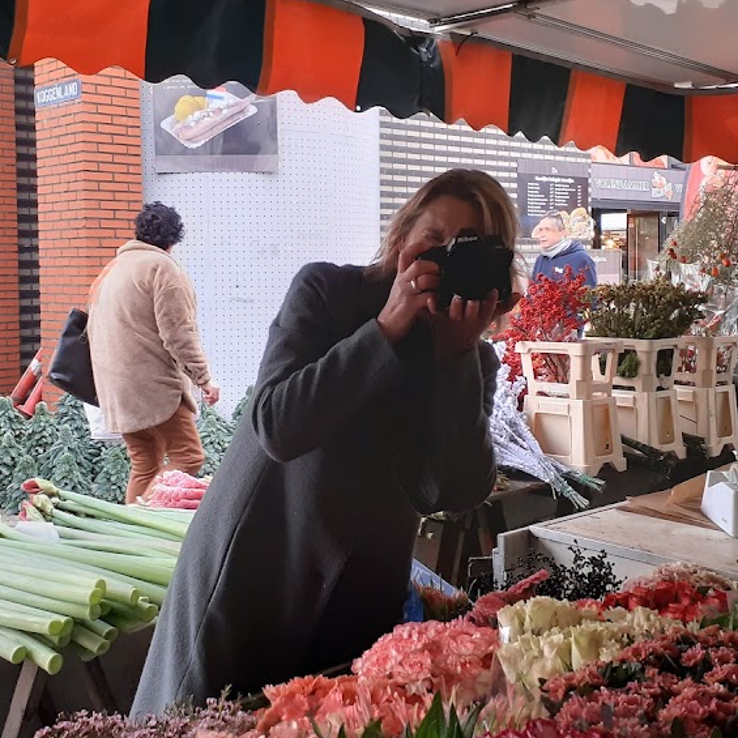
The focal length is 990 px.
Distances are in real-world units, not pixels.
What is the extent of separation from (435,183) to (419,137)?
669 mm

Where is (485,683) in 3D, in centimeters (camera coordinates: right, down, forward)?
(15, 40, 129)

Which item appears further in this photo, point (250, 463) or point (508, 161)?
point (508, 161)

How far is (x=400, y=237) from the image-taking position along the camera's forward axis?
2406 mm

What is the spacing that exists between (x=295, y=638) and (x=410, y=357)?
0.69 metres

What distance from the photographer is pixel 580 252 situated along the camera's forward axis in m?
3.71

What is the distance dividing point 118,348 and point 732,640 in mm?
3421

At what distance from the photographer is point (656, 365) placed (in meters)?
3.59

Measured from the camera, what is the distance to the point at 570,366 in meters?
3.34

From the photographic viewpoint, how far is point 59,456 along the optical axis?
571cm

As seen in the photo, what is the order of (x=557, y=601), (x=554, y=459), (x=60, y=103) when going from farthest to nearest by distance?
(x=60, y=103) → (x=554, y=459) → (x=557, y=601)

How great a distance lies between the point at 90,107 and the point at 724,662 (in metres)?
4.90

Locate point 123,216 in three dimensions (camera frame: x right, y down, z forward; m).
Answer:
(-1.34, -0.83, 5.40)

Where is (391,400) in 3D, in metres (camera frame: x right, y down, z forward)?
(0.05, 0.07, 2.31)

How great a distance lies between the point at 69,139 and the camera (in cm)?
560

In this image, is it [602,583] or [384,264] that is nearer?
[602,583]

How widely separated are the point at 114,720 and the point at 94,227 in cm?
453

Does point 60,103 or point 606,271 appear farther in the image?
point 60,103

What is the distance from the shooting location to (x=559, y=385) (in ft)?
11.0

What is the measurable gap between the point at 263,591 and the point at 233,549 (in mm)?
116

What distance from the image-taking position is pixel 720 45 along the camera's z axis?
3.70 meters

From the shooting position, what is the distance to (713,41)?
143 inches

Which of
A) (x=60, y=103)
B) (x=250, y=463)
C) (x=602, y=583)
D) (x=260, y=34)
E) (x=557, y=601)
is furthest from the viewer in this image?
(x=60, y=103)
